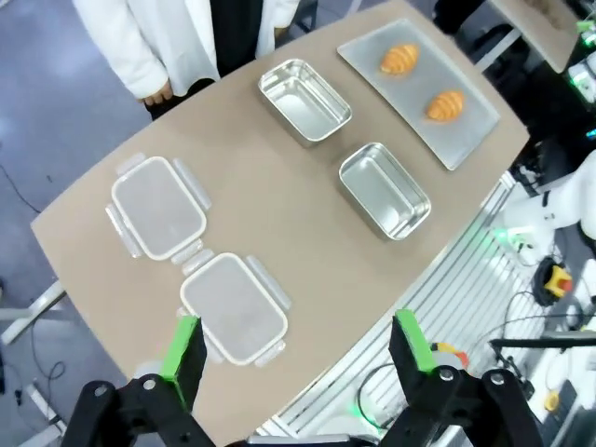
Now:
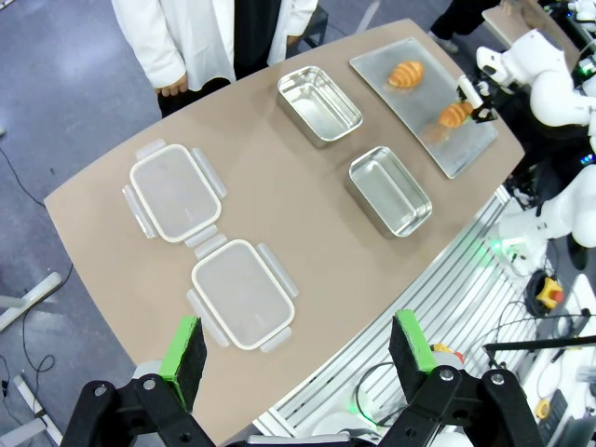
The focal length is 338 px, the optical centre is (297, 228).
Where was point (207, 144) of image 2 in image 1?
[188, 154]
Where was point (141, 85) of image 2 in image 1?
hidden
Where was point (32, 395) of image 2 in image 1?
[45, 402]
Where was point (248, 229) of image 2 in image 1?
[235, 241]
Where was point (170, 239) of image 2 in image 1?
[156, 257]
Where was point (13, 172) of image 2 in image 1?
[11, 183]
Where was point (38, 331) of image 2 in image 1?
[47, 340]
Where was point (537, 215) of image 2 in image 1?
[544, 205]
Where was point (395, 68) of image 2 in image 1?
[387, 53]
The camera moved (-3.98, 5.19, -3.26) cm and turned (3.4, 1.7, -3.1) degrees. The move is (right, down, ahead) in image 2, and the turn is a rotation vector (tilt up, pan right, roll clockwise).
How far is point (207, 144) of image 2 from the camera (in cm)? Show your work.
Same point in image 1: (188, 154)
Lens distortion: too large to triangulate
Depth by eye ≈ 66.8 cm
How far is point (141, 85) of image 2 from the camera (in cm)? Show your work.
Same point in image 1: hidden, so can't triangulate
Depth by eye ≈ 166.1 cm
